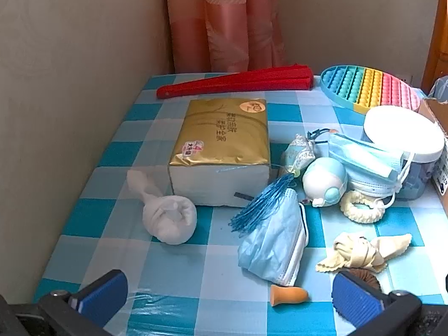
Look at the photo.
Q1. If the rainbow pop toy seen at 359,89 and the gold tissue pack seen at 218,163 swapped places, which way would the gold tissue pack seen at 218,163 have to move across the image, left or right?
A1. right

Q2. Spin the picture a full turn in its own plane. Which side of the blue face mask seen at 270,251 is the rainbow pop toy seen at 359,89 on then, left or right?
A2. right

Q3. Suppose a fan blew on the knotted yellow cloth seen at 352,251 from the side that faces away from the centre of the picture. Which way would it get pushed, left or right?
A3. left

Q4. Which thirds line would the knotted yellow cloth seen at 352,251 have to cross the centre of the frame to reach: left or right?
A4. left

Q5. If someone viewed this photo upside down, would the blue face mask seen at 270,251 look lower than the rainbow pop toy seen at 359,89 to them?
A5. no

